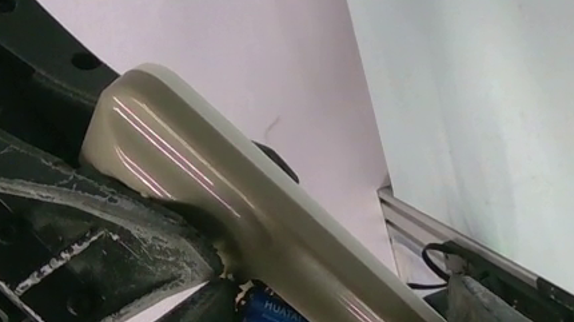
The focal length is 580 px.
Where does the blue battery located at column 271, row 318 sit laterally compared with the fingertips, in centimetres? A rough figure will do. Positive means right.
-2
